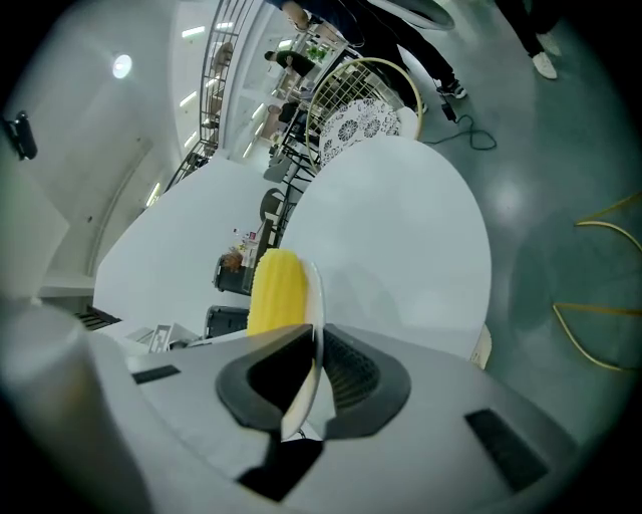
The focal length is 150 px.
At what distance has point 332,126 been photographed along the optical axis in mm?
577

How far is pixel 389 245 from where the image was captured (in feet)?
0.496

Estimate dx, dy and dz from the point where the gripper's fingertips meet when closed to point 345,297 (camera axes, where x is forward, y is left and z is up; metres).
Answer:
(0.087, -0.040, -0.005)

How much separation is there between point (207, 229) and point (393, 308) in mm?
3140

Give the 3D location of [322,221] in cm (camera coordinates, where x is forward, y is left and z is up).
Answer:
(29.6, -0.4, 6.4)

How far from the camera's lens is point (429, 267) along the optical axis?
0.106 meters

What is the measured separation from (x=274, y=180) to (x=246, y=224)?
46.53 inches

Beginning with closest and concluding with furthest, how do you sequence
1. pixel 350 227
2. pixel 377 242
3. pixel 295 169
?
1. pixel 377 242
2. pixel 350 227
3. pixel 295 169

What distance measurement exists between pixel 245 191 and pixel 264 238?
236.2 centimetres

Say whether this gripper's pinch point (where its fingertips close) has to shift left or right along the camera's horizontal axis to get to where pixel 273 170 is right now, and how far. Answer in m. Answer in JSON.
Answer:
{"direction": "left", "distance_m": 0.612}

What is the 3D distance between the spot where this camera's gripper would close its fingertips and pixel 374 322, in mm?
73

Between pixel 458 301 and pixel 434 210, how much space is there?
7.7 centimetres

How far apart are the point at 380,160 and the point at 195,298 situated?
3014mm

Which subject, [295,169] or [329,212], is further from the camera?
[295,169]

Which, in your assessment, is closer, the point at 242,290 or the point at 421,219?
the point at 421,219

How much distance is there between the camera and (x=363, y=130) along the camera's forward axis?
50.4cm

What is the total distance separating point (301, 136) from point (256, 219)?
175.4 cm

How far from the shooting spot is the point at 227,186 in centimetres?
273.3

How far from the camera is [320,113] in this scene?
2853 mm

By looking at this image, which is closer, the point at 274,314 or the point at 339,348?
the point at 339,348

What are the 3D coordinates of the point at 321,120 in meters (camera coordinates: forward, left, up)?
(2.406, -0.019, 2.589)

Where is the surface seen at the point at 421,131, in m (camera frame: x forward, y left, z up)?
(0.311, -0.286, 0.347)

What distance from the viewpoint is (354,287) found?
184 mm

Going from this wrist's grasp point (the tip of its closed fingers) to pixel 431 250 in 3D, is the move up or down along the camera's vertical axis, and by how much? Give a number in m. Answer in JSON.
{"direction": "up", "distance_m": 0.056}

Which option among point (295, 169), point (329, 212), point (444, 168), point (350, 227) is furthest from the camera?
point (295, 169)

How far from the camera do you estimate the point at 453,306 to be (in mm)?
82

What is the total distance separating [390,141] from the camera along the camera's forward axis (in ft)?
0.560
